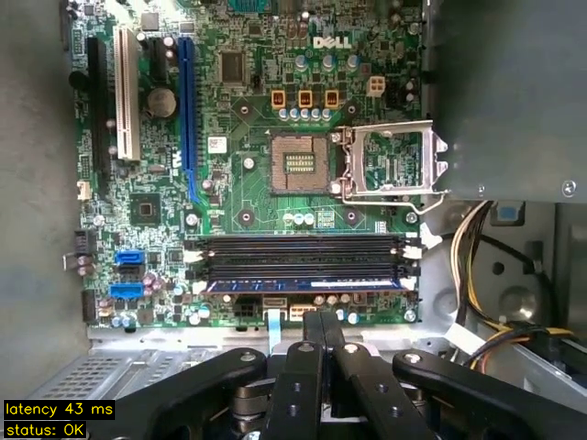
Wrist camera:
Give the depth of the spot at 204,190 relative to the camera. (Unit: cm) approximately 25cm
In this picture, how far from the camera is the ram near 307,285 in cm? approximately 24cm
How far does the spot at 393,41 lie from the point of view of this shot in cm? approximately 25cm
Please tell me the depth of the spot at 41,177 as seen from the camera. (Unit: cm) approximately 22cm
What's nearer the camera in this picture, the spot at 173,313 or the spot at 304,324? the spot at 304,324
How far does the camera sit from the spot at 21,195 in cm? approximately 21cm
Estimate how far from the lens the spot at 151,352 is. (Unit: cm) approximately 27cm
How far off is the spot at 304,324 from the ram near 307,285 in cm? approximately 9cm
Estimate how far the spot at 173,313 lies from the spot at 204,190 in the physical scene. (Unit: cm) approximately 9cm
